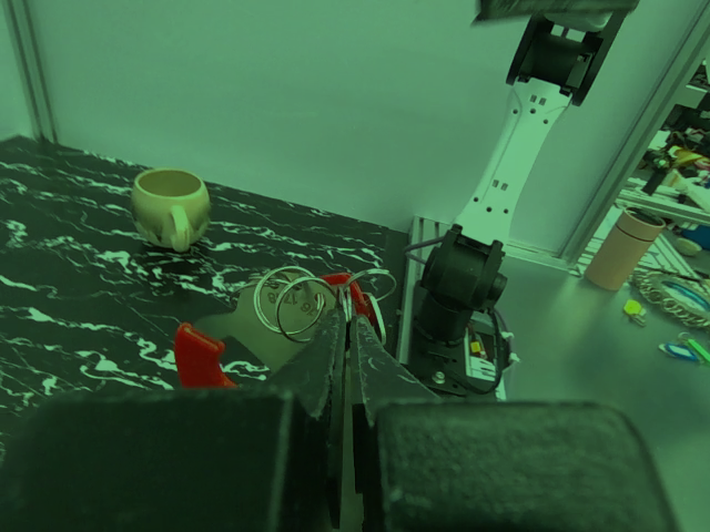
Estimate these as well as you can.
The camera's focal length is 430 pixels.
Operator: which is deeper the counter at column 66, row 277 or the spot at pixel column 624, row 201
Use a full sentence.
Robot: In terms of distance to the camera, between the counter at column 66, row 277 and the spot at pixel column 624, row 201 the larger belongs to the spot at pixel column 624, row 201.
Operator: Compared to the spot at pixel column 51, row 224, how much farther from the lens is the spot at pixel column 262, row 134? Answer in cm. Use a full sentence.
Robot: Along the optical axis, the spot at pixel column 262, row 134 is offset behind the spot at pixel column 51, row 224 by 16.9cm.
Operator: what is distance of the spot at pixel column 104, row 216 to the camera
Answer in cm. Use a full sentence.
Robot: The spot at pixel column 104, row 216 appears at a camera distance of 63.4cm.
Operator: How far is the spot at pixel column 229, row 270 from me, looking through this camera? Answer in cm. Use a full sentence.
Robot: The z-distance from the camera to the spot at pixel column 229, row 270 is 59.3cm.
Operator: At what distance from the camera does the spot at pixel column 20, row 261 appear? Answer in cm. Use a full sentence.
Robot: The spot at pixel column 20, row 261 has a depth from the camera of 52.8cm.
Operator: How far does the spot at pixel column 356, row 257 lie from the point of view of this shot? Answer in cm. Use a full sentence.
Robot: The depth at the spot at pixel column 356, row 257 is 68.0cm.
